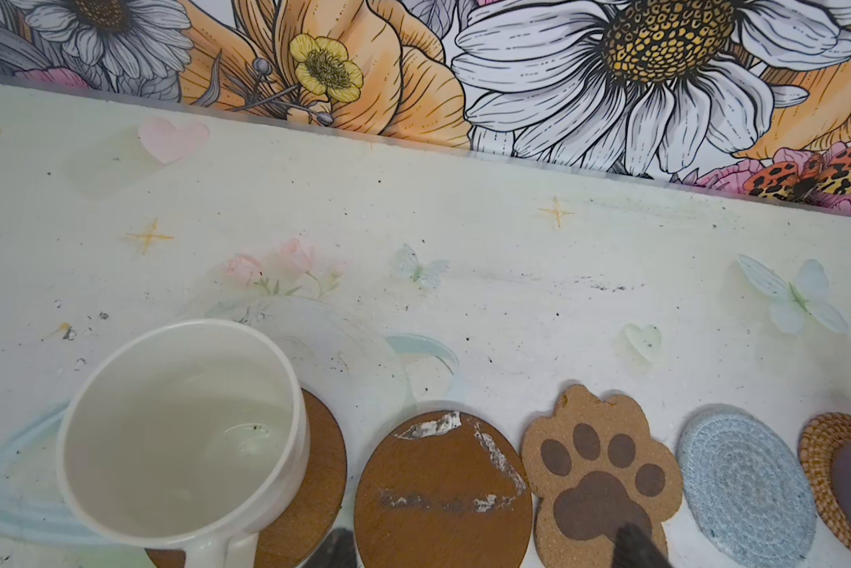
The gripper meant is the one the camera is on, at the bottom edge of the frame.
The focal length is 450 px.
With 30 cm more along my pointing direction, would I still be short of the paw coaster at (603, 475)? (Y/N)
N.
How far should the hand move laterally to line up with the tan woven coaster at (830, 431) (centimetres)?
28.0 cm to the right.
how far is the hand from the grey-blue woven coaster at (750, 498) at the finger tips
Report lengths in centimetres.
About 30.5 cm.
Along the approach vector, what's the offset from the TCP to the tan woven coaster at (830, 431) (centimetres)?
About 22.1 cm.
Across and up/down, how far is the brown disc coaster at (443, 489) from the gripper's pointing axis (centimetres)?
2.8 cm to the left, 13.3 cm down.
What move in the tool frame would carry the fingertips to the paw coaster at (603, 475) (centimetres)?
7.8 cm to the right, 15.0 cm down, 16.0 cm forward.
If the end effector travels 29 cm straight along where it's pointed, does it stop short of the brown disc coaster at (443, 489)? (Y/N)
N.
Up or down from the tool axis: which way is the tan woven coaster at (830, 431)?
Down.
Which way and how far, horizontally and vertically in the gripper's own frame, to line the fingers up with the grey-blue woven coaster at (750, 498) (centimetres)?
18.7 cm to the right, 17.6 cm down.
